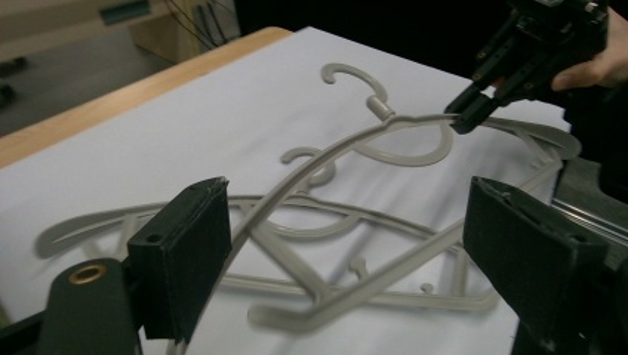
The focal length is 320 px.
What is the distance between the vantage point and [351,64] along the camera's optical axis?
0.550 meters

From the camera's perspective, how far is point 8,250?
27.8 cm

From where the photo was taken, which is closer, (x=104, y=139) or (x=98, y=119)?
(x=104, y=139)

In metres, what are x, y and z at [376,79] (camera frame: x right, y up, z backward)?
(0.100, 0.159, -0.518)

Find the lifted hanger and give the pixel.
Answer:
[326, 157]

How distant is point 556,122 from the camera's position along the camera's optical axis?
1.471 ft

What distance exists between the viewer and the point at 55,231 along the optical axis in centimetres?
26.6

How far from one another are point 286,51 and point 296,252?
1.356ft

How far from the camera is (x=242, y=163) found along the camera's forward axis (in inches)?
14.52

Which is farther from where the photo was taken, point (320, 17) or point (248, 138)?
point (320, 17)

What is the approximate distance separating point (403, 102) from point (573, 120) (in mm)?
215

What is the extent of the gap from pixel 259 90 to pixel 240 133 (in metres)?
0.104

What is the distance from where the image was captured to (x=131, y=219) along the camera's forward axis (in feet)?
0.953

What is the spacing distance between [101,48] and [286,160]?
6.556 ft

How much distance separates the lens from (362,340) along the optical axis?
9.42 inches

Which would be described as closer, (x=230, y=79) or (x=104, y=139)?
(x=104, y=139)

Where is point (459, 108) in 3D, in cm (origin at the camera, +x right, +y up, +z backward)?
(13.7, 6.5, -30.1)

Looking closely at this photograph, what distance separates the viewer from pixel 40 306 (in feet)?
0.807
